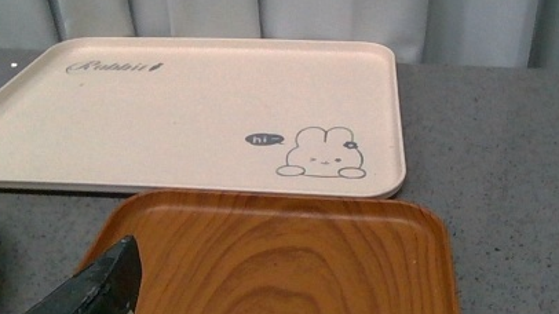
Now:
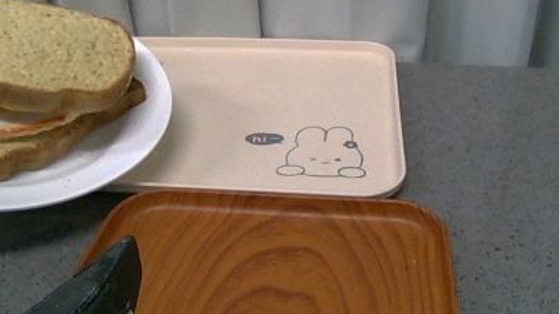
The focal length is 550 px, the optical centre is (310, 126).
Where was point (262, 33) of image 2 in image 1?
[262, 34]
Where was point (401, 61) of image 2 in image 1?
[401, 62]
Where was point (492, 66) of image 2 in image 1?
[491, 67]
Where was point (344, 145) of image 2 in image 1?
[344, 145]
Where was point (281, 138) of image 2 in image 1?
[281, 138]
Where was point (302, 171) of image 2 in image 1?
[302, 171]
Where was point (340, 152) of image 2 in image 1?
[340, 152]
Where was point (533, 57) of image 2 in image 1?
[532, 57]
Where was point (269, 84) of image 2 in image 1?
[269, 85]
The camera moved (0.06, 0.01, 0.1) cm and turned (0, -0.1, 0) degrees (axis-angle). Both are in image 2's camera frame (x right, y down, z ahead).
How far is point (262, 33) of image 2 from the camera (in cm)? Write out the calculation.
Same point in image 1: (262, 34)
Lens distortion: small
Corrected for the turn = (262, 34) rotated by (0, 0.1, 0) degrees = (263, 34)
Disparity in x = 263 − 262 = 1 px, too small to triangulate
Depth by eye ≈ 62.7 cm
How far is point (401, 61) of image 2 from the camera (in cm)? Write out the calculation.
Same point in image 1: (401, 62)
Lens distortion: small
Corrected for the turn = (401, 62) rotated by (0, 0.1, 0) degrees = (402, 62)
Disparity in x = 402 − 401 = 1 px, too small to triangulate
Depth by eye ≈ 61.8 cm
